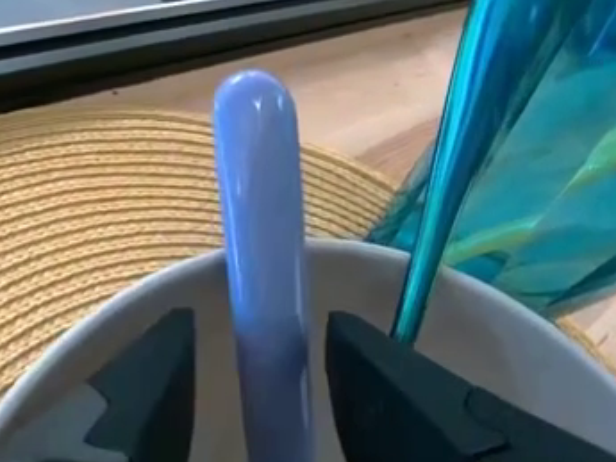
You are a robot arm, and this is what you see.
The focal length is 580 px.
* **real distance the pale lavender utensil handle at (258, 254) to the spot at (113, 77):** 16 cm
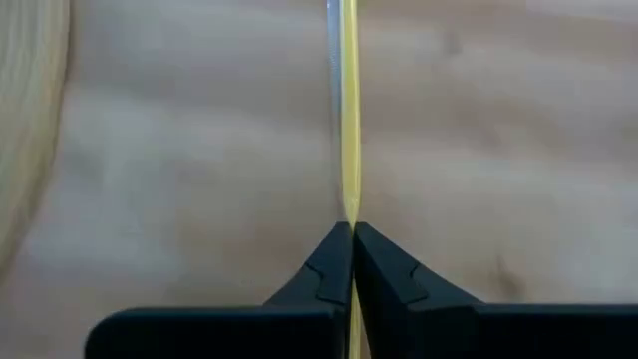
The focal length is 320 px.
* **real distance the spot at (517, 235) to the thin yellow utensil at (348, 110):** 7 cm
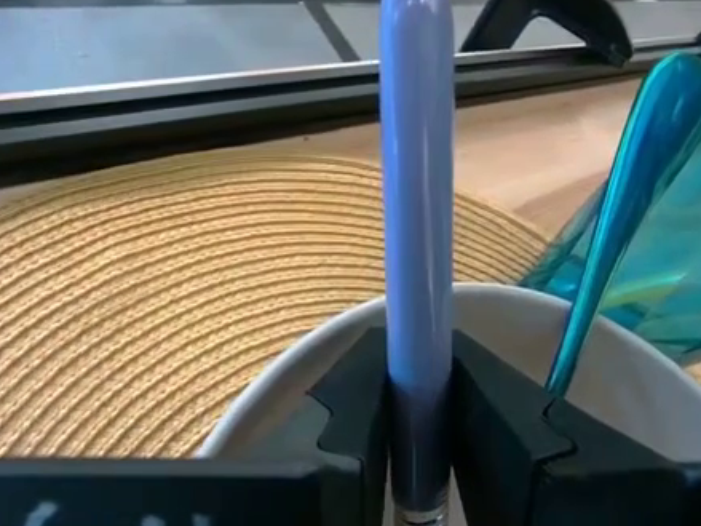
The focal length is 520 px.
* **real distance the pale lilac plastic utensil handle at (417, 183) to the spot at (567, 357):** 7 cm
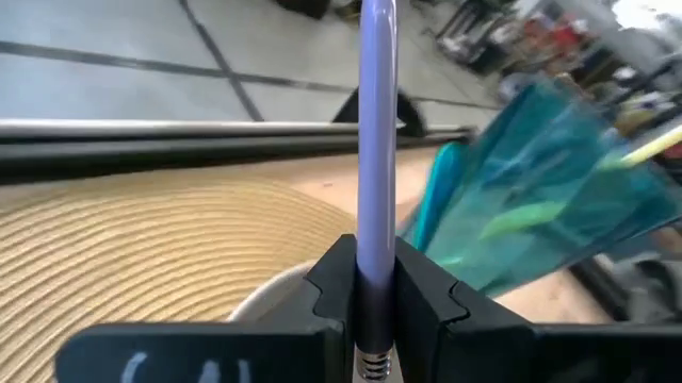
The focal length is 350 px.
* **real distance the lavender-handled utensil at (376, 138) to the teal cup at (544, 192):** 13 cm
